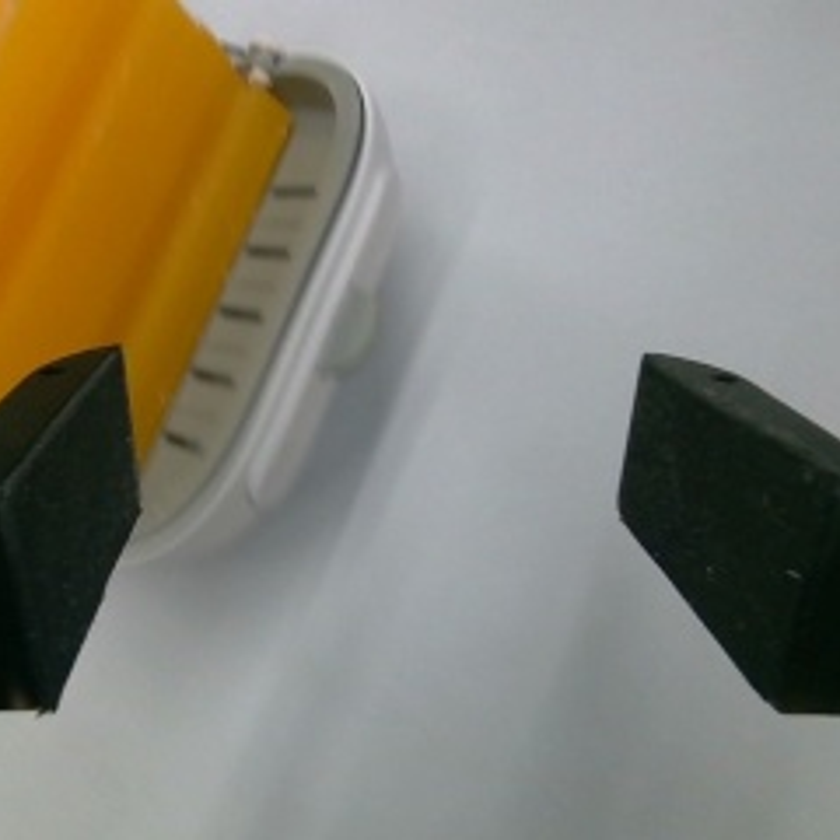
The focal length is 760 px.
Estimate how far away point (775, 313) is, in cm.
20.6
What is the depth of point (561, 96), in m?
0.224
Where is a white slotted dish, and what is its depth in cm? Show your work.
Location: (288, 330)
Edges: (211, 549), (359, 89)
Size in the image = √((359 - 211)² + (549 - 89)²) = 483 px
True size ≈ 11.6 cm
Depth = focal length · true size / size in the image = 760 · 11.6 / 483 = 18.3 cm
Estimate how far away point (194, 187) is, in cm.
18.5
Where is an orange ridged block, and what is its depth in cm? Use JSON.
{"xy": [47, 211], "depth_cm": 16.4}
